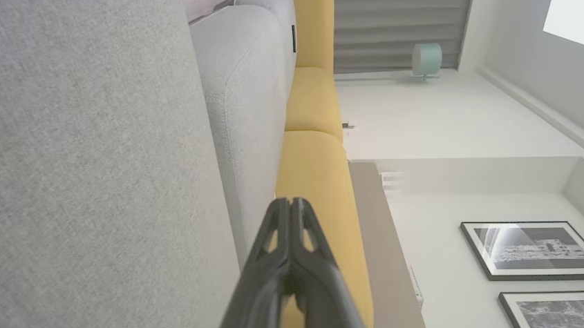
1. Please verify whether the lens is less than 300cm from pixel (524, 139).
yes
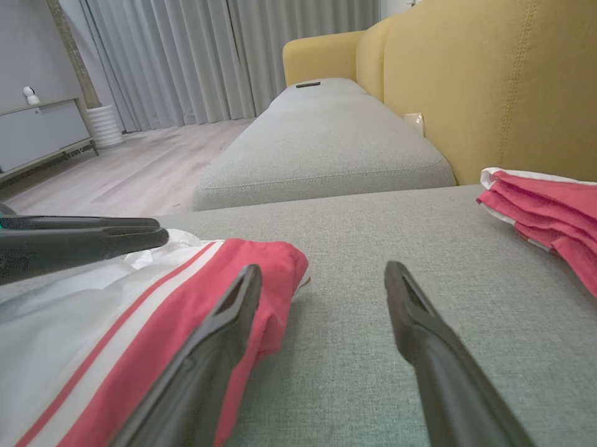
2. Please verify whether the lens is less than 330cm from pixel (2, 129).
yes
